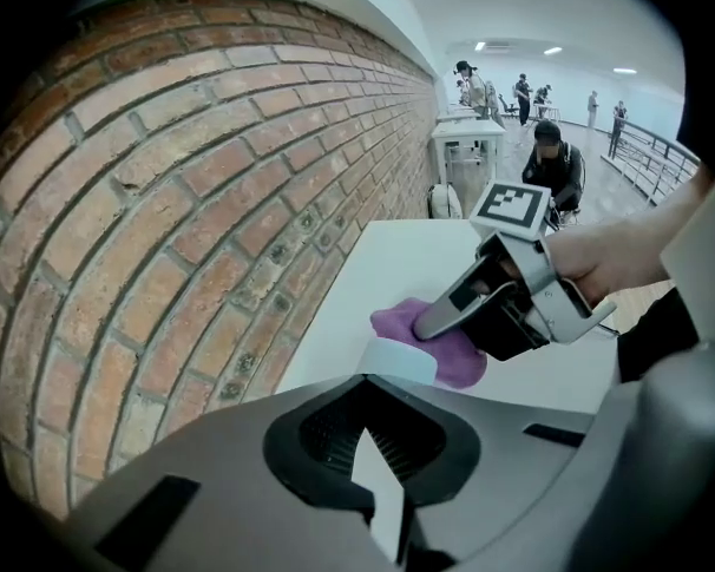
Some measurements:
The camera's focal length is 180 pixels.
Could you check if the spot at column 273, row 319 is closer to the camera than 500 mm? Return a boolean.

True

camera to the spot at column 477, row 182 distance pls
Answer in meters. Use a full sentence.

The camera is separated from the spot at column 477, row 182 by 1.970 m.

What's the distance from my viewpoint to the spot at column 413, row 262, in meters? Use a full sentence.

The spot at column 413, row 262 is at a depth of 0.407 m.

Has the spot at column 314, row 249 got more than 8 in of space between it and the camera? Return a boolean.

True

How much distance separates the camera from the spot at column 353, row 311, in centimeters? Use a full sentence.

Along the camera's viewing axis, the spot at column 353, row 311 is 37.8 cm out.

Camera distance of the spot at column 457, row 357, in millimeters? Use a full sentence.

Relative to the camera, the spot at column 457, row 357 sits at a depth of 161 mm.

